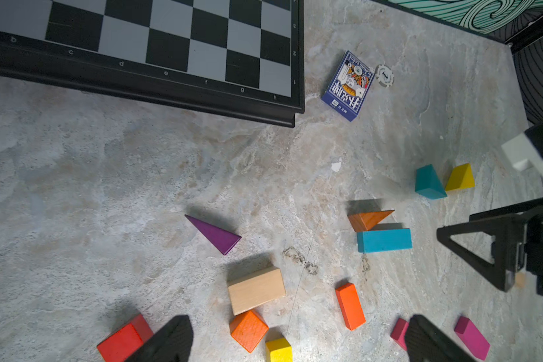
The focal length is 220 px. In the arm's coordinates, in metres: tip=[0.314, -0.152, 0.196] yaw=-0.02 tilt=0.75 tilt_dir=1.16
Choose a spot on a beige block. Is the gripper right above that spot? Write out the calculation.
Beige block: pixel (257, 288)
Where the gripper would land: (248, 280)
Offset right in the picture ~ 0.009 m
Offset up in the picture ~ -0.009 m
Picture right, in the arm's axes = (cos(yaw), sin(yaw)) = (cos(-0.02), sin(-0.02)) = (1.000, -0.020)
Picture up, in the arm's axes = (-sin(yaw), cos(yaw)) = (0.020, 1.000)
Move = offset right * picture right + offset up * picture up = 0.009 * (1.000, -0.020) + (-0.009) * (0.020, 1.000) = (0.009, -0.009) m
Goal = tip + move = (0.314, -0.152) + (0.009, -0.009) = (0.323, -0.161) m
Length of the move = sqrt(0.009**2 + (-0.009)**2) = 0.013 m
Lined up (within 0.02 m)? 0.013 < 0.02, so yes
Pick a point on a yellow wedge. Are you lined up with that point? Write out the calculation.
Yellow wedge: pixel (460, 177)
Where the gripper would land: (248, 280)
Offset right in the picture ~ 0.364 m
Offset up in the picture ~ 0.145 m
Picture right, in the arm's axes = (cos(yaw), sin(yaw)) = (cos(-0.02), sin(-0.02)) = (1.000, -0.020)
Picture up, in the arm's axes = (-sin(yaw), cos(yaw)) = (0.020, 1.000)
Move = offset right * picture right + offset up * picture up = 0.364 * (1.000, -0.020) + 0.145 * (0.020, 1.000) = (0.367, 0.138) m
Goal = tip + move = (0.314, -0.152) + (0.367, 0.138) = (0.681, -0.014) m
Length of the move = sqrt(0.367**2 + 0.138**2) = 0.392 m
Lined up (within 0.02 m)? 0.392 >= 0.02, so no
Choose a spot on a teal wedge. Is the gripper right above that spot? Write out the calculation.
Teal wedge: pixel (428, 183)
Where the gripper would land: (248, 280)
Offset right in the picture ~ 0.281 m
Offset up in the picture ~ 0.126 m
Picture right, in the arm's axes = (cos(yaw), sin(yaw)) = (cos(-0.02), sin(-0.02)) = (1.000, -0.020)
Picture up, in the arm's axes = (-sin(yaw), cos(yaw)) = (0.020, 1.000)
Move = offset right * picture right + offset up * picture up = 0.281 * (1.000, -0.020) + 0.126 * (0.020, 1.000) = (0.284, 0.120) m
Goal = tip + move = (0.314, -0.152) + (0.284, 0.120) = (0.598, -0.032) m
Length of the move = sqrt(0.284**2 + 0.120**2) = 0.308 m
Lined up (within 0.02 m)? 0.308 >= 0.02, so no
